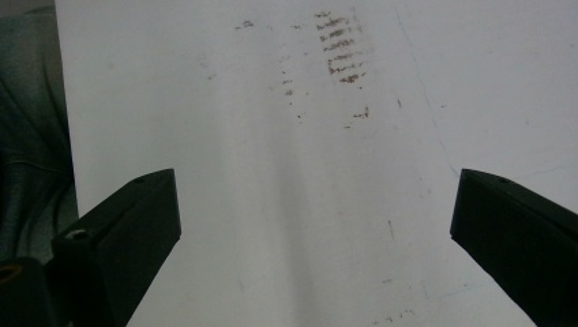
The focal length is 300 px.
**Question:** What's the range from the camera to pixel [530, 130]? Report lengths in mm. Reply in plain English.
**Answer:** Maybe 257 millimeters.

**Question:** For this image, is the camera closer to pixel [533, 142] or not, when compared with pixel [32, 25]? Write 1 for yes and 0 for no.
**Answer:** 1

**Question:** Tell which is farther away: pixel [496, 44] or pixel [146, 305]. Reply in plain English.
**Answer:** Probably pixel [496, 44].

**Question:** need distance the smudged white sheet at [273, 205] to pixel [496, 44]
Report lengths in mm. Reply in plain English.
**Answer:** They're about 251 millimeters apart.

